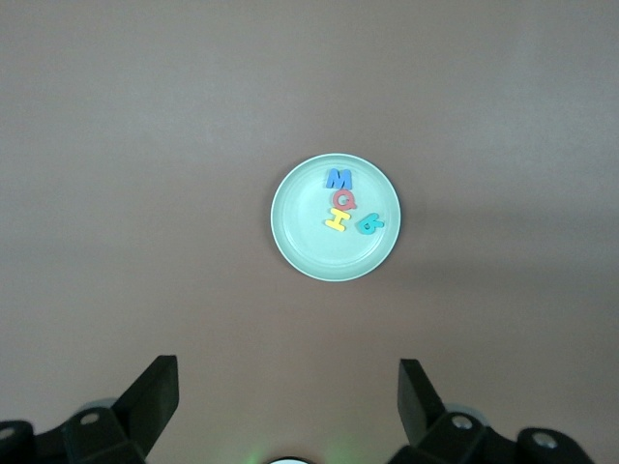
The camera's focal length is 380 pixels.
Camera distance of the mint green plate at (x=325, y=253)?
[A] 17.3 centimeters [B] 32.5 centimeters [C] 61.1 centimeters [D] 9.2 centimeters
[C] 61.1 centimeters
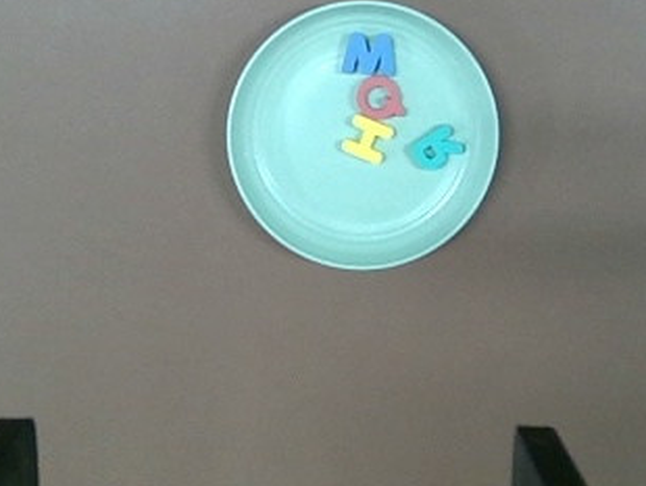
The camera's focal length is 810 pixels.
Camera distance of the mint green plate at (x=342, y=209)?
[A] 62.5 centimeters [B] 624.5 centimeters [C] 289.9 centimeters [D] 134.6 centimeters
[A] 62.5 centimeters
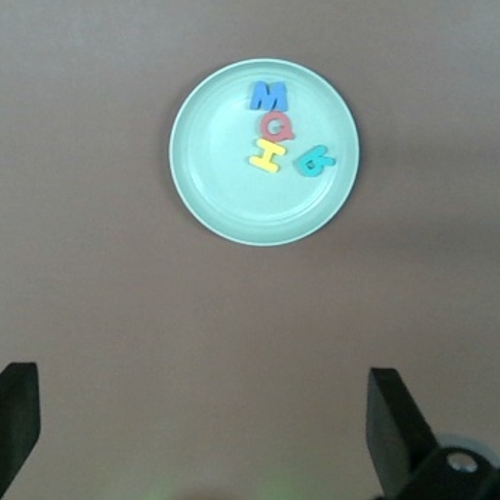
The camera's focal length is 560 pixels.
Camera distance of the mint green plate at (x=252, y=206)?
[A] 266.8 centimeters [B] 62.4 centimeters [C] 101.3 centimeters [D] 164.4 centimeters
[B] 62.4 centimeters
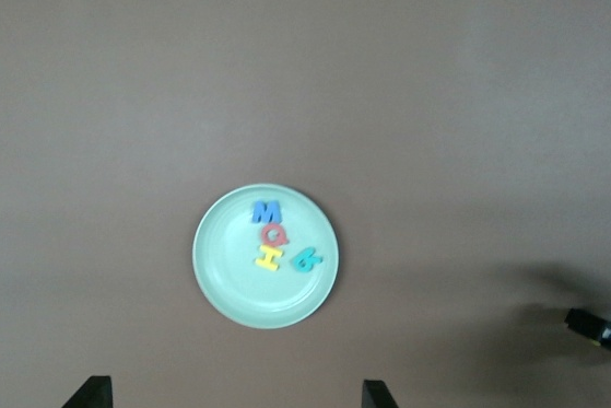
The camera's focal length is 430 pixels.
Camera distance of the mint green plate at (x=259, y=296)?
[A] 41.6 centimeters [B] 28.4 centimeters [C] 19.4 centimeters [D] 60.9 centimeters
[D] 60.9 centimeters
